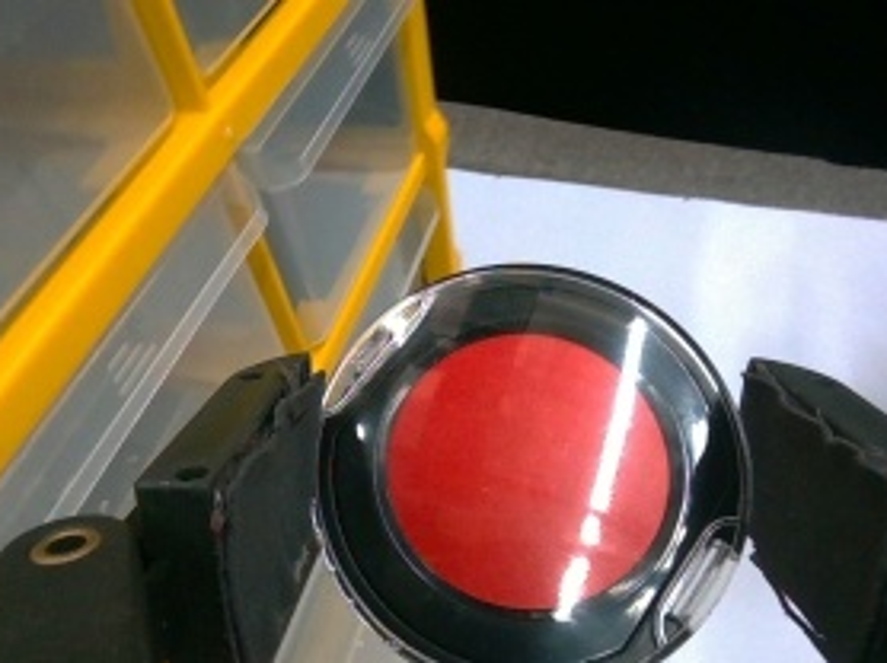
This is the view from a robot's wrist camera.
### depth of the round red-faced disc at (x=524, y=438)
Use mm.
85 millimetres

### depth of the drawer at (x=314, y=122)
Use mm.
190 millimetres

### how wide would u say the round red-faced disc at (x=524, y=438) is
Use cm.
3.4 centimetres

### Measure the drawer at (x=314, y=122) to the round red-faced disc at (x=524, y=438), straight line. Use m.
0.139 metres

